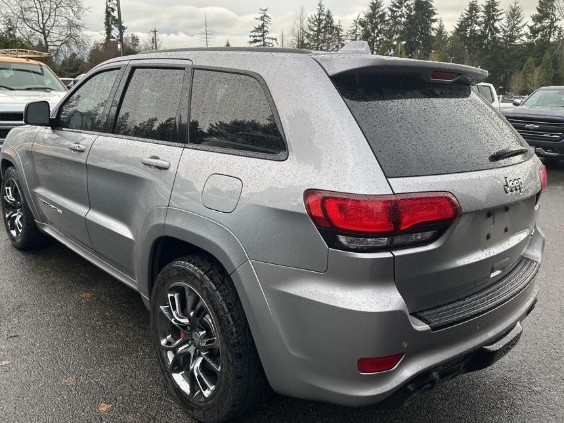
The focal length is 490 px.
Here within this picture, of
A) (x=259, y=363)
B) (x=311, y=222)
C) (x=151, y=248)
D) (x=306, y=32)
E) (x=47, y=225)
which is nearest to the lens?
(x=311, y=222)

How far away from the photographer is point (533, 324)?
142 inches

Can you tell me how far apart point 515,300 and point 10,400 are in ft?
8.74

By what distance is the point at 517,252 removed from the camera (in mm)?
2464

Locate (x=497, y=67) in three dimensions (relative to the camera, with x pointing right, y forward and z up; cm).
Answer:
(2810, 6328, 1873)

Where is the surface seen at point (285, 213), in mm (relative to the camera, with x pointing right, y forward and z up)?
(16, 1962, -9)

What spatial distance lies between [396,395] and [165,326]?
1.29 meters

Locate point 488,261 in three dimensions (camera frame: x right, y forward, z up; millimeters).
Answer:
(922, 2199, -221)

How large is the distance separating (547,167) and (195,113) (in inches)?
435

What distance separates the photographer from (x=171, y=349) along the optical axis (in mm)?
2643

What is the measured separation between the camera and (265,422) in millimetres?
2539

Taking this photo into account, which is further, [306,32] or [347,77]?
[306,32]

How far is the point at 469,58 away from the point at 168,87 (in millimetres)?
69040

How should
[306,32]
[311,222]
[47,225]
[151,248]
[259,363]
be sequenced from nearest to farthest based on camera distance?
[311,222] < [259,363] < [151,248] < [47,225] < [306,32]

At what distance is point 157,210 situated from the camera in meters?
2.57

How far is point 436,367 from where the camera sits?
2.04 m

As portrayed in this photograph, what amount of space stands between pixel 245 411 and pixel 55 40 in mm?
52026

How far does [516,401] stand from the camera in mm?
2730

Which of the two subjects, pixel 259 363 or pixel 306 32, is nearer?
pixel 259 363

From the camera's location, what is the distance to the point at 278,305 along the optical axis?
202 centimetres

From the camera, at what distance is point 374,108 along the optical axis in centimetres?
208

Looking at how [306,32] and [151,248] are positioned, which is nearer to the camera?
[151,248]

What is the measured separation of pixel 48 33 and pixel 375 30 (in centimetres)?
4403
